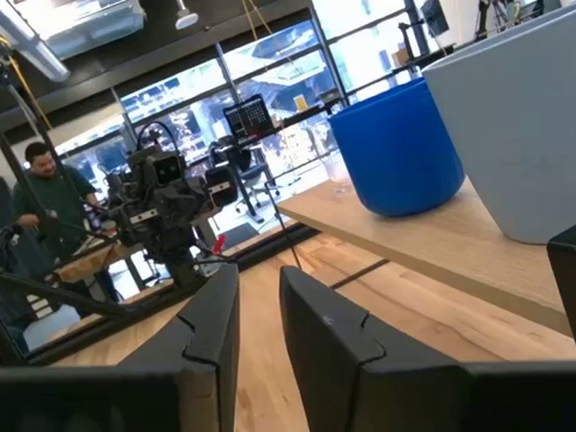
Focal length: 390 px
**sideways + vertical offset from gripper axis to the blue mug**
right by 105 mm, up by 7 mm

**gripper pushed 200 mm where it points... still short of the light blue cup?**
no

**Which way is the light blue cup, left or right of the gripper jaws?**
right

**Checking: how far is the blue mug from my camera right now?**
269 mm

